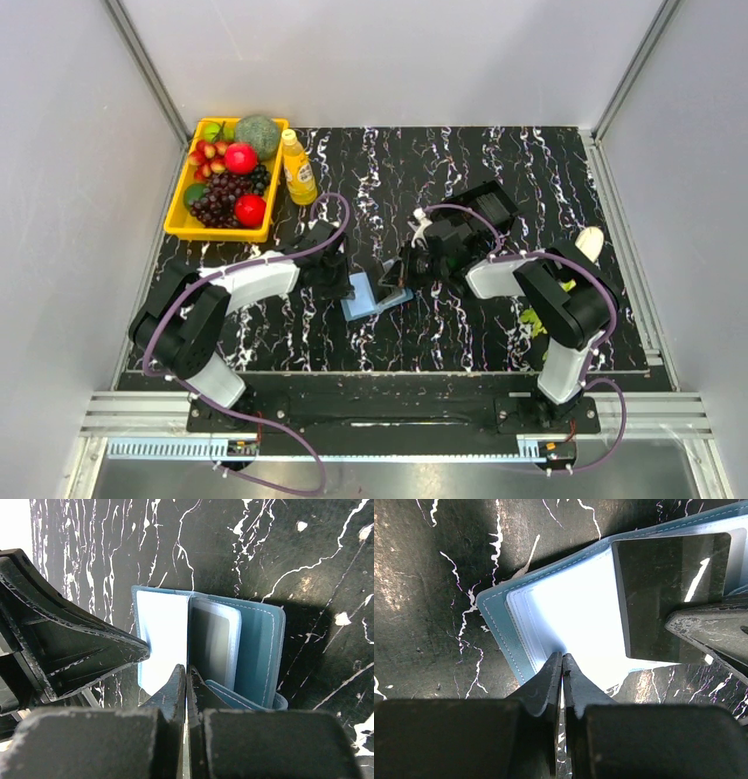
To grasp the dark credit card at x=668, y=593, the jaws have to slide right.
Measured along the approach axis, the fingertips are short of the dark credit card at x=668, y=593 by 2 centimetres.
